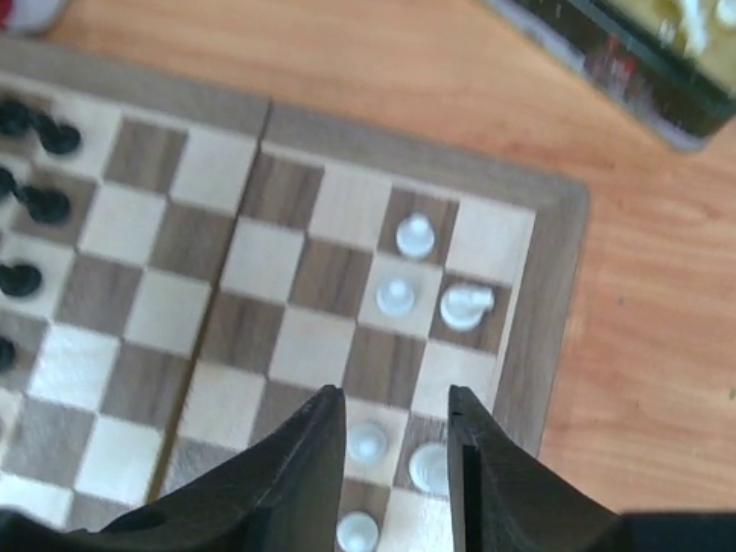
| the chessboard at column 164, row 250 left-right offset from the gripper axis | 3.9 in left. |
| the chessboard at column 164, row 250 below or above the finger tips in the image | Above. |
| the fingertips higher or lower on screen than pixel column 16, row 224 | Lower. |
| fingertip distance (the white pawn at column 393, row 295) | 4.9 in. |
